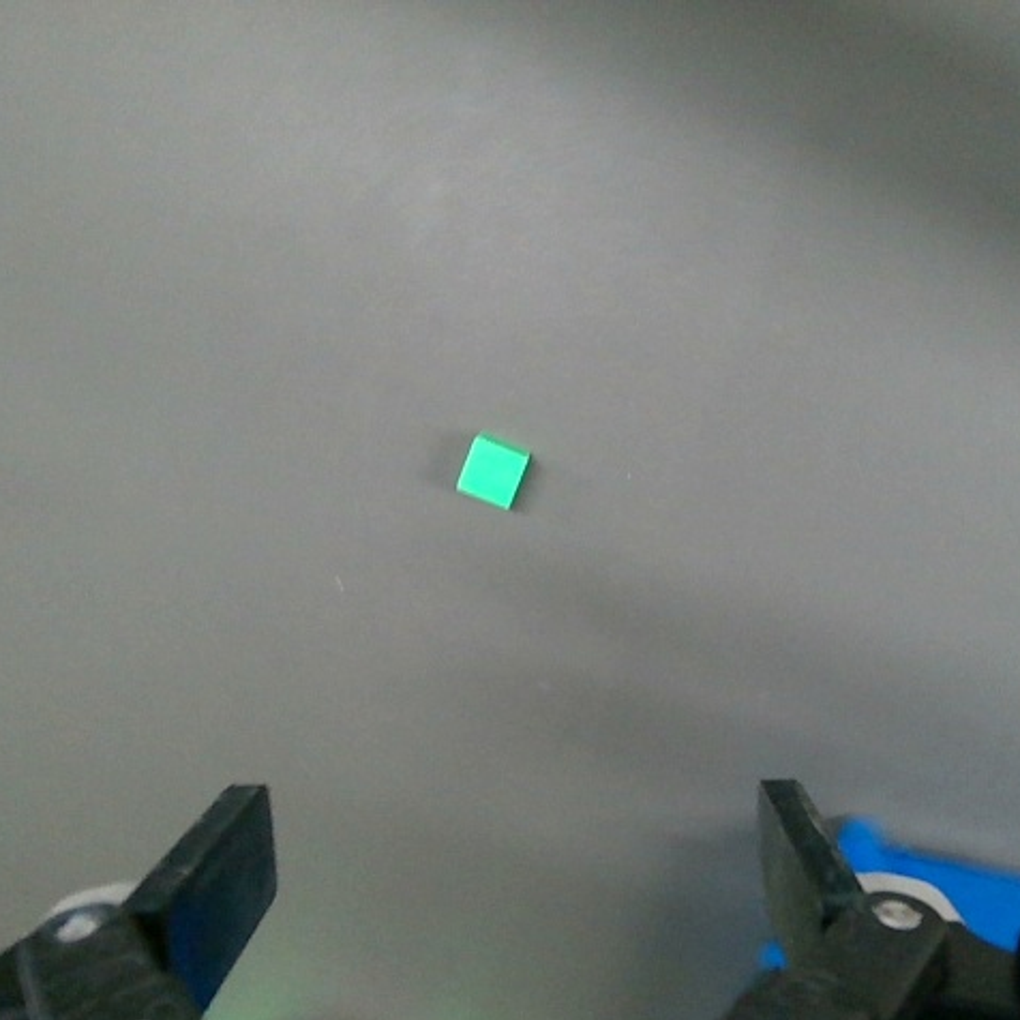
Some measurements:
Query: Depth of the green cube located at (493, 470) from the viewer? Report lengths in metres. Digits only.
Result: 0.54
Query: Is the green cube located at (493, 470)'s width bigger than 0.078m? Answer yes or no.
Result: no
